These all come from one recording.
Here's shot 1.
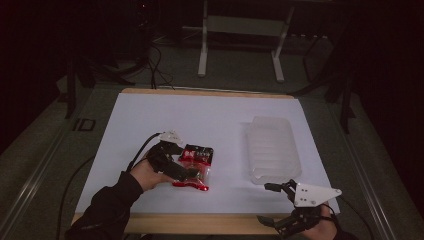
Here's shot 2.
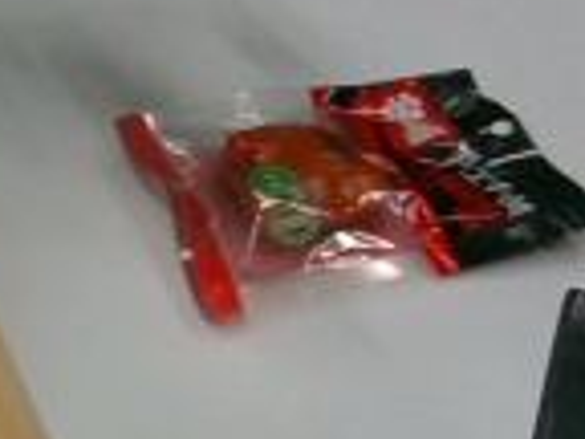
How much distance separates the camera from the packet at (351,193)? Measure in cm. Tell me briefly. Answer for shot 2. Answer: Roughly 34.0 cm from the viewpoint.
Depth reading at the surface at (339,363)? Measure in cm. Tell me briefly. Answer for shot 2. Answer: It's about 30.1 cm away.
